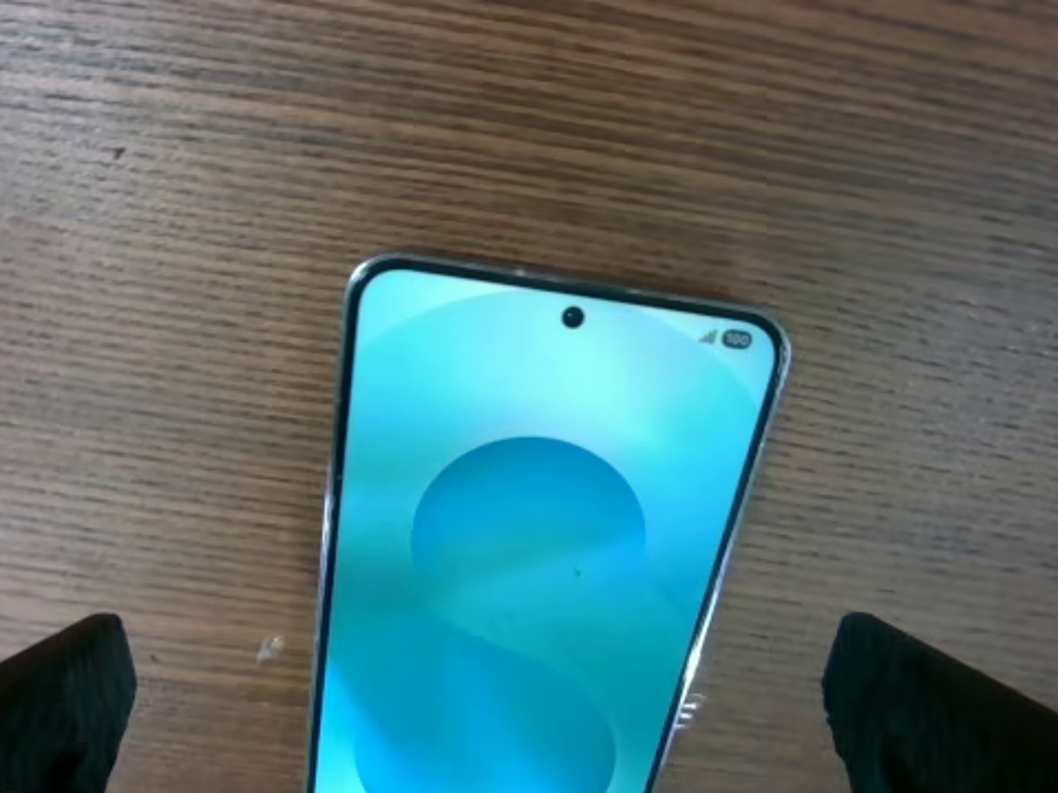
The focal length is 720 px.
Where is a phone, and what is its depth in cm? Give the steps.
Location: (555, 400)
Endpoints: (325, 520), (725, 559)
Apparent size = √((725 - 325)² + (559 - 520)²) = 402 px
Real size ≈ 7.0 cm
Depth = focal length × real size / apparent size = 720 × 7.0 / 402 = 12.5 cm
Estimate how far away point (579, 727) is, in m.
0.138
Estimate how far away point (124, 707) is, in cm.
9.5
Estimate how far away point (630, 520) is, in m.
0.123
